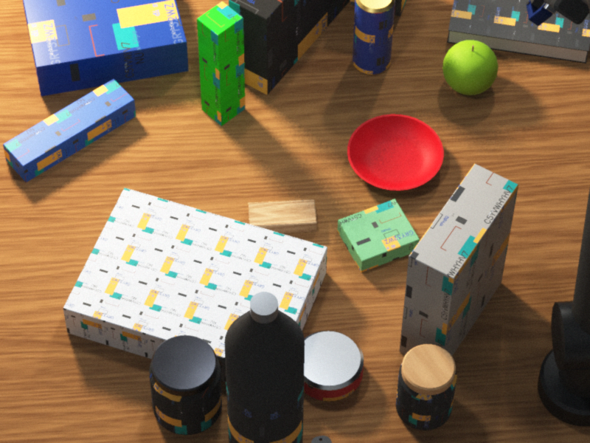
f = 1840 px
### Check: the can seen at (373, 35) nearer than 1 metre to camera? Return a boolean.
false

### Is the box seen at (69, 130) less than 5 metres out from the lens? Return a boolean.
true

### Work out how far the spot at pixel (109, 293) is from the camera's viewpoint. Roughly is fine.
2.3 metres

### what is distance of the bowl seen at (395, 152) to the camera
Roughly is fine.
2.5 metres

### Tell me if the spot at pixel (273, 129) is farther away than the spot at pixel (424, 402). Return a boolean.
true

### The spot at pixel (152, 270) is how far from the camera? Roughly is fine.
2.3 metres

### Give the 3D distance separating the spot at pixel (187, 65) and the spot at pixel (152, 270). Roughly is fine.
0.4 metres

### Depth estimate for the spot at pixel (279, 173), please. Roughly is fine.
2.4 metres

